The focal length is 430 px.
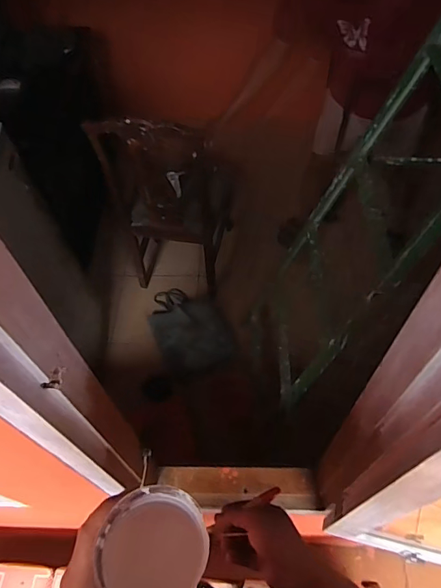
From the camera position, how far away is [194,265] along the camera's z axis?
2.133 m

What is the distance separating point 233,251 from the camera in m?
2.214

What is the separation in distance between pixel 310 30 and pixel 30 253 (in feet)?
4.204

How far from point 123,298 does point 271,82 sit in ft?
3.824

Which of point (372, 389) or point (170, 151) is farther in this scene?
point (170, 151)

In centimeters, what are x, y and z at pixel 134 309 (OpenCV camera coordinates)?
(-40.7, 7.5, 200.8)

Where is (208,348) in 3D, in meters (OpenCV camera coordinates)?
(-0.051, 0.235, 1.815)

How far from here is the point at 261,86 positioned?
69.94 inches

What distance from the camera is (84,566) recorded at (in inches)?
12.65

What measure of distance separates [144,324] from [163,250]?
0.447 m

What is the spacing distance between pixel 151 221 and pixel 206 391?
0.749 m

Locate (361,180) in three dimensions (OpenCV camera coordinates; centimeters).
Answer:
(36.8, -29.5, 110.6)

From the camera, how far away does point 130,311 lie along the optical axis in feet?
6.583

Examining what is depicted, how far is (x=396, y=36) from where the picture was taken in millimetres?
1286

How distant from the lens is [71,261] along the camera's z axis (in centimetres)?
164.4

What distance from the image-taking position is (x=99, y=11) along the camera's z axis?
190.7cm

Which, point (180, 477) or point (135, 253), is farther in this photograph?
point (135, 253)

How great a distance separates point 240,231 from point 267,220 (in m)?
0.151

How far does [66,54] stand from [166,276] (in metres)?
1.140

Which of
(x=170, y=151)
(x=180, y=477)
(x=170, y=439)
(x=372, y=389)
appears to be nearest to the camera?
(x=372, y=389)

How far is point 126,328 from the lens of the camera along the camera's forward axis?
77.11 inches

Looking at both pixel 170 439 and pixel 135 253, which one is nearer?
pixel 170 439

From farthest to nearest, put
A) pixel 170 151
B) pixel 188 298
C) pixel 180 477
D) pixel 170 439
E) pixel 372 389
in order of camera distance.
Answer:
1. pixel 188 298
2. pixel 170 439
3. pixel 170 151
4. pixel 180 477
5. pixel 372 389
